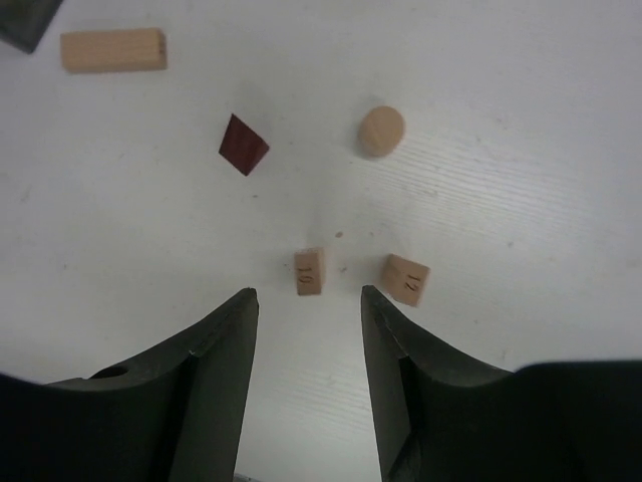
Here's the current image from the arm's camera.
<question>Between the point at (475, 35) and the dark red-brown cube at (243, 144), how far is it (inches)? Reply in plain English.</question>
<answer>I get 7.5 inches.</answer>
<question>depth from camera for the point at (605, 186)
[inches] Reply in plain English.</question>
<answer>Roughly 11.5 inches from the viewpoint.</answer>
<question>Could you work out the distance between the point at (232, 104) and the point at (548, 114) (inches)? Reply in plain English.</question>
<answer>~9.4 inches</answer>
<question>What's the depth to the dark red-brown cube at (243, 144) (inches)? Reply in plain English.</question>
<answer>Around 11.2 inches.</answer>
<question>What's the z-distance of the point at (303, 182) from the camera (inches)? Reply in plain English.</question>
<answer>Maybe 11.9 inches.</answer>
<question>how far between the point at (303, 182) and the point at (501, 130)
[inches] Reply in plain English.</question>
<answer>6.0 inches or so.</answer>
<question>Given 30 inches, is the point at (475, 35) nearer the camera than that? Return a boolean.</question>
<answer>True</answer>
